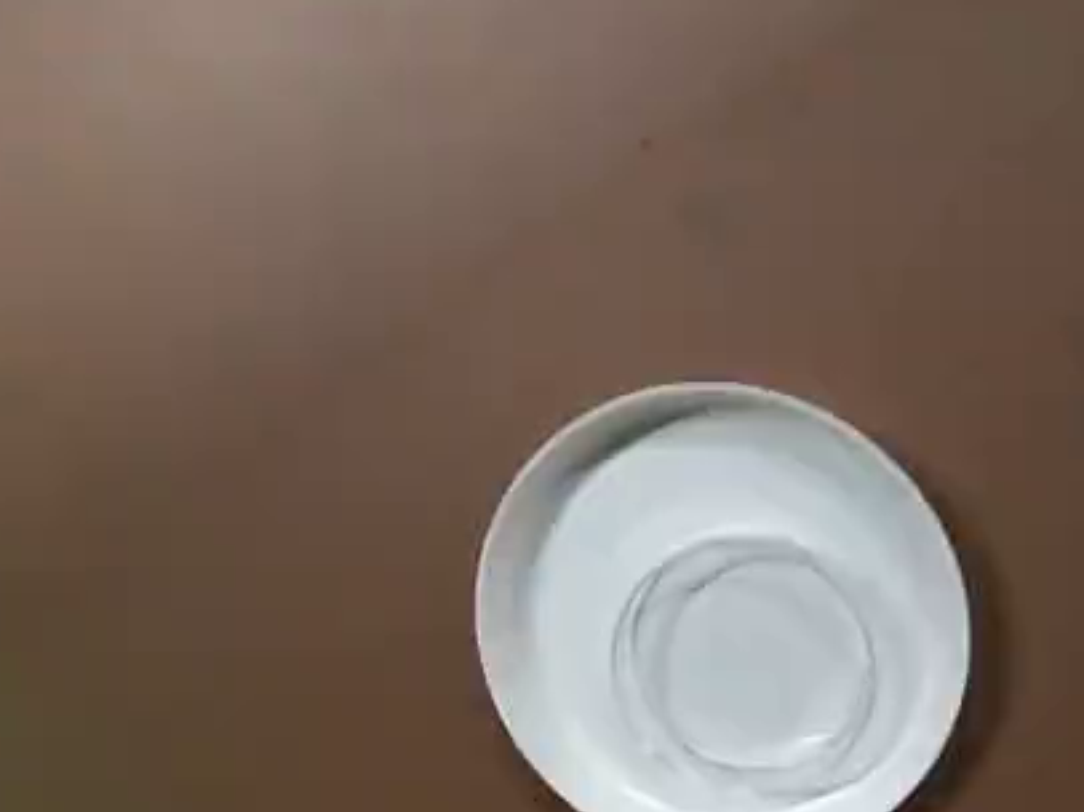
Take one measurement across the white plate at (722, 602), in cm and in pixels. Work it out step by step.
Physical size ≈ 18.5 cm
Opposite edges: (476, 623), (967, 623)
Size in the image = 967 − 476 = 491 px
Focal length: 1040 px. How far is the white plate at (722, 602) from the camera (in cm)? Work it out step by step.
Distance = focal length × physical size ÷ size in the image = 1040 × 18.5 ÷ 491 = 39.2 cm
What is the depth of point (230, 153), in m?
0.404
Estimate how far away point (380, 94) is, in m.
0.386
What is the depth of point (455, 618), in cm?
42.3
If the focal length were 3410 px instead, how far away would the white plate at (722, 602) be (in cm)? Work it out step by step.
Distance = focal length × physical size ÷ size in the image = 3410 × 18.5 ÷ 491 = 128.5 cm
